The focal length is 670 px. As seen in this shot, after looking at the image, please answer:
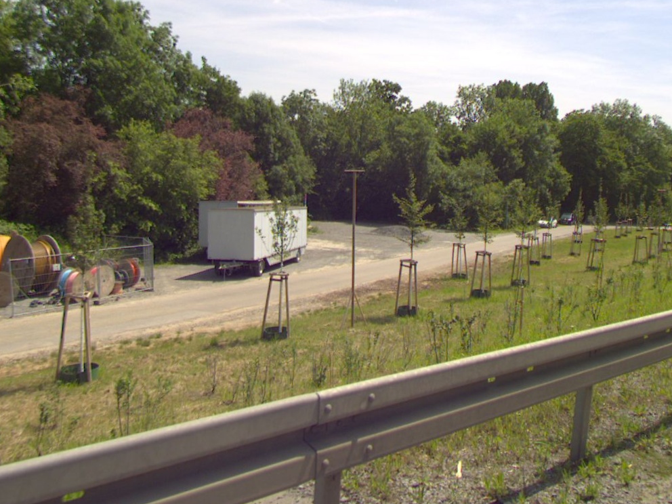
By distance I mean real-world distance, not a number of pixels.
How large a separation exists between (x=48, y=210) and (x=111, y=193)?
3.54m

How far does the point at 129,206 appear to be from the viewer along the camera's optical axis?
1502 inches

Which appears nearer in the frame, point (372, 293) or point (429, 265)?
point (372, 293)

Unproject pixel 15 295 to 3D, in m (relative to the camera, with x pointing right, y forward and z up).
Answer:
(-11.61, 24.19, -1.54)

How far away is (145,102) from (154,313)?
24.0 meters

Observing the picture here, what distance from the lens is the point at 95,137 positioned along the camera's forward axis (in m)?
36.8

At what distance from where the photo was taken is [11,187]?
33862mm

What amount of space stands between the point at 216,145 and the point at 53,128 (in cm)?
1183

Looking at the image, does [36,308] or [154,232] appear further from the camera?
[154,232]

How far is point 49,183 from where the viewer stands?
3456 centimetres

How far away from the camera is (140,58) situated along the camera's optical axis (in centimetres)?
4424

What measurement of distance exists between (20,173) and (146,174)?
24.1ft

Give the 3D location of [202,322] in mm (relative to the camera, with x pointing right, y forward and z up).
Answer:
(-4473, 22567, -2242)

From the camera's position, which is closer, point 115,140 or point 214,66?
point 115,140

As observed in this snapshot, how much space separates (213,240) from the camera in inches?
1295

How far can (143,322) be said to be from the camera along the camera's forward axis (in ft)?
71.6

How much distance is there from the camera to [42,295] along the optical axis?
2633cm

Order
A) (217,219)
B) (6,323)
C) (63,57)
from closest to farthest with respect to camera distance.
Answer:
(6,323), (217,219), (63,57)

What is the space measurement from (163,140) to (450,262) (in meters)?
19.3

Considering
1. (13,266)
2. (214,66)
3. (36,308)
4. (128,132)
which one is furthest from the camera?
(214,66)

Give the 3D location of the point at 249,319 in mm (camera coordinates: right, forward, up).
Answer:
(-3016, 23617, -2256)

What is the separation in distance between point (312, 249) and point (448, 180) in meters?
34.6

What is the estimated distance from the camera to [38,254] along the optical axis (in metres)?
25.8
